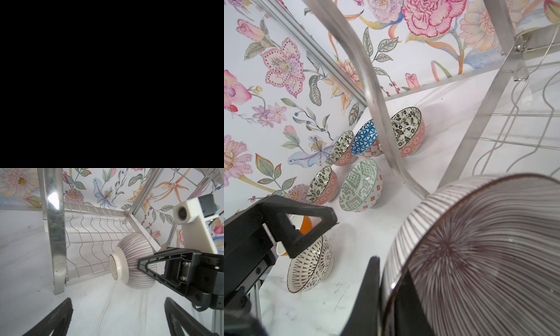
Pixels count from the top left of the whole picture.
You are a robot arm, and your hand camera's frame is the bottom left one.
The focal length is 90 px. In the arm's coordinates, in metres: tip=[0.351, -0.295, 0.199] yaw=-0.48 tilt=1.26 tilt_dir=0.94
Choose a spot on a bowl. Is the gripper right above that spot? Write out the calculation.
Bowl: at (134, 261)
Spot straight below the gripper: (82, 327)
Error right in the image ≈ 0.032 m
Error up in the image ≈ 0.064 m
Image right, in the arm's axes = (cos(yaw), sin(yaw)) = (cos(-0.48), sin(-0.48)) = (0.887, -0.462)
Image up, in the arm's axes = (-sin(yaw), cos(yaw)) = (0.462, 0.887)
Move = error right × image right + error up × image up = 0.032 × (0.887, -0.462) + 0.064 × (0.462, 0.887) = (0.058, 0.042) m
Target = tip + move = (0.351, -0.295) + (0.058, 0.042) = (0.409, -0.253) m
Distance to move = √(0.058² + 0.042²) = 0.072 m
Lined up (within 0.02 m)? 0.072 ≥ 0.02, so no
